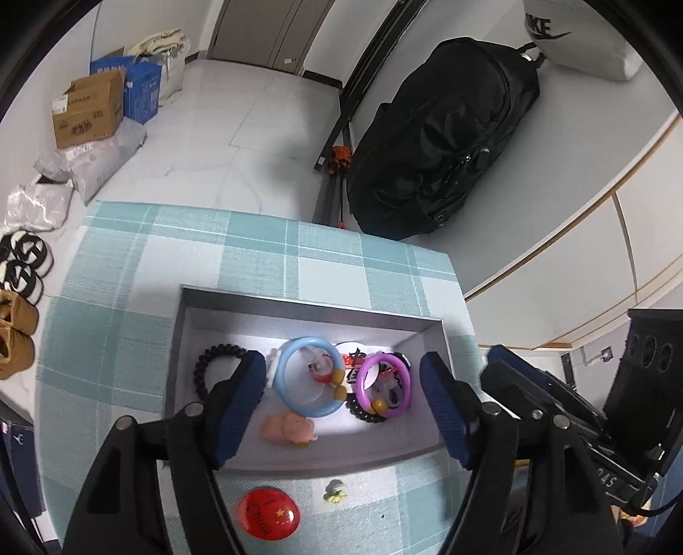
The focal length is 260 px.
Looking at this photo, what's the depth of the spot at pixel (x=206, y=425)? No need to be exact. 6 cm
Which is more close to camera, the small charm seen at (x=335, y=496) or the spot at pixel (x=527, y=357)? the small charm seen at (x=335, y=496)
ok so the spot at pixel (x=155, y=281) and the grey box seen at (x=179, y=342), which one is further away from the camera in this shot the spot at pixel (x=155, y=281)
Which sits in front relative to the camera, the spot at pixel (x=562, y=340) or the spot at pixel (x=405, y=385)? the spot at pixel (x=405, y=385)
